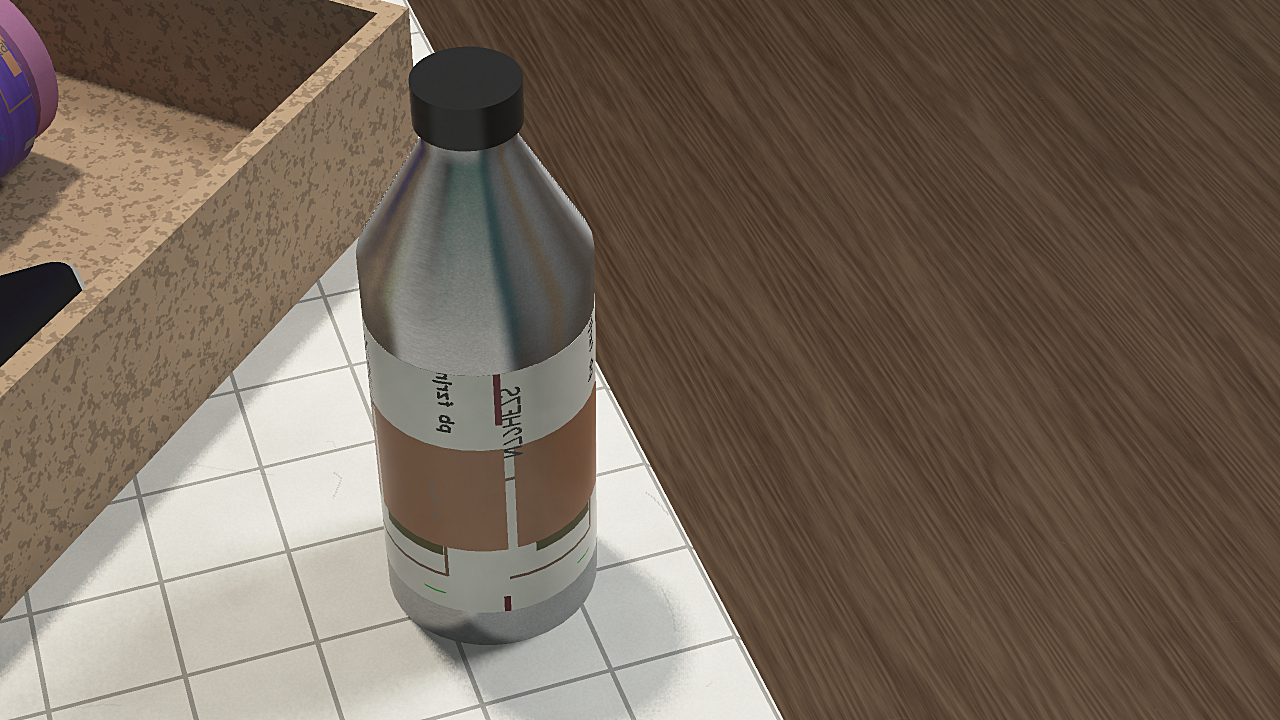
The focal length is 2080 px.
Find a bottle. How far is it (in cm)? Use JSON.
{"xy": [481, 365], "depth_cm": 56.8}
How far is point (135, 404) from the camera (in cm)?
68.6
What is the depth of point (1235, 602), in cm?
182.5
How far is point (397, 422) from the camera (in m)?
0.59
